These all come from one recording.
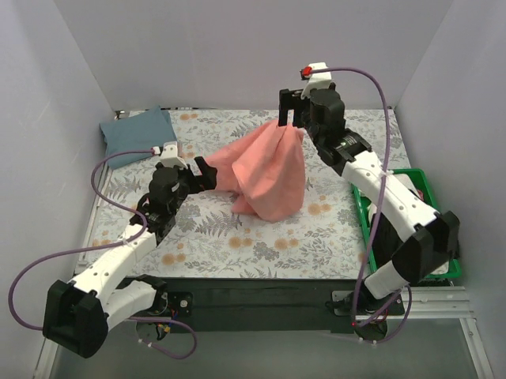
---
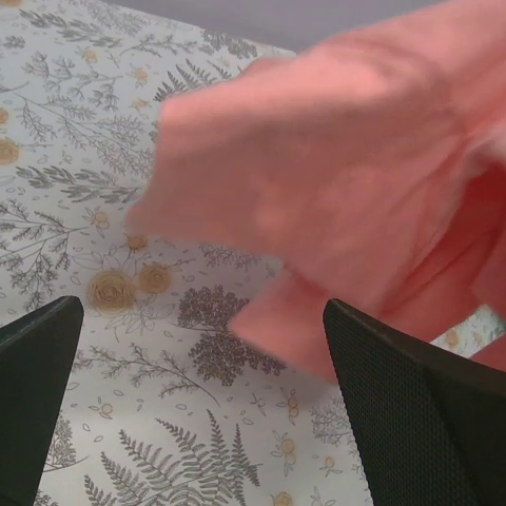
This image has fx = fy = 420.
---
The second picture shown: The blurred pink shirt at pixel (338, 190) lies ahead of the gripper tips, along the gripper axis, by 3 inches.
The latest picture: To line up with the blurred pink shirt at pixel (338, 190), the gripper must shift right.
